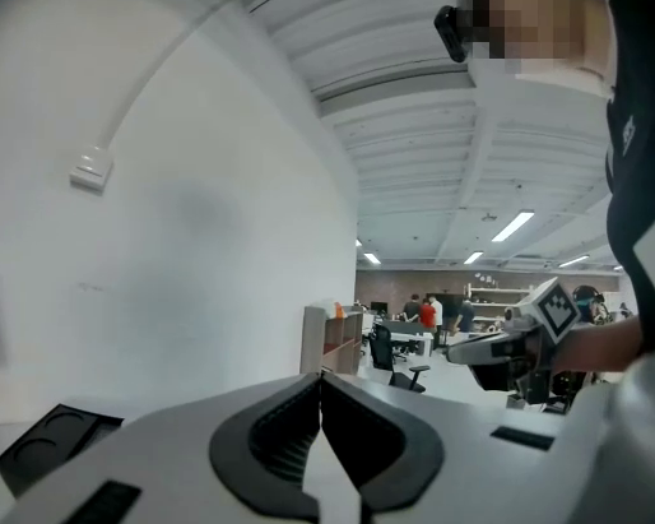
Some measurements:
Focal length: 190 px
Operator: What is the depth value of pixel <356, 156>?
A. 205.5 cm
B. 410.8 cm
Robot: A
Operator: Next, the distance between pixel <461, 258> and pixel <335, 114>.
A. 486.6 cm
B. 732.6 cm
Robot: A
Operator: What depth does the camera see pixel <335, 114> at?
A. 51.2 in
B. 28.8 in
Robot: A
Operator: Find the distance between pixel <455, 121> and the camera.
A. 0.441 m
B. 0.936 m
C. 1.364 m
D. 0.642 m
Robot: C
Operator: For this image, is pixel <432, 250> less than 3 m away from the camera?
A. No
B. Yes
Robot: A
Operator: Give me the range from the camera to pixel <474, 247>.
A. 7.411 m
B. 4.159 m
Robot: B
